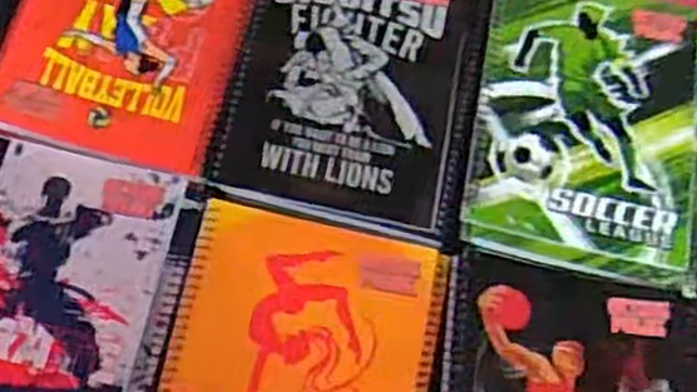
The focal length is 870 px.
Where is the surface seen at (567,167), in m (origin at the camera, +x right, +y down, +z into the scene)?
(0.143, -0.019, 0.579)

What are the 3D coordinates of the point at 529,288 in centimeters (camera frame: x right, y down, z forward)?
(11.2, 5.7, 55.1)

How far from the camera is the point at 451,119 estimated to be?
58.6 centimetres

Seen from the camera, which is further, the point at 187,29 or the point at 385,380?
the point at 187,29

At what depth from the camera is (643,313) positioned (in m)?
0.555

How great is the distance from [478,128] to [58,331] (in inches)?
11.67

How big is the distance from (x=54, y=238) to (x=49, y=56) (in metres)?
0.127

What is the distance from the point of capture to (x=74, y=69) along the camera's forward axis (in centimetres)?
57.4

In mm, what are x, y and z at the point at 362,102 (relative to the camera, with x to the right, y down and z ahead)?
(10, -62, 580)

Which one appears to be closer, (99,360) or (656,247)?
(99,360)

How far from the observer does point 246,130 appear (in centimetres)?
56.6

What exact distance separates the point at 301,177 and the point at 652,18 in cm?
27.5

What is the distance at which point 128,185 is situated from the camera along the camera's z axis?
0.549 metres

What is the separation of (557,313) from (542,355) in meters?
0.027

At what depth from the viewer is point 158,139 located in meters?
0.566

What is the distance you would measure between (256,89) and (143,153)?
8.5cm

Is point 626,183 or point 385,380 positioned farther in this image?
point 626,183

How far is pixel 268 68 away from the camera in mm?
581

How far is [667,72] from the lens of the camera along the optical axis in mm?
611

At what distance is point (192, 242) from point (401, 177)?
141mm

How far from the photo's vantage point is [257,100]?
57.1cm
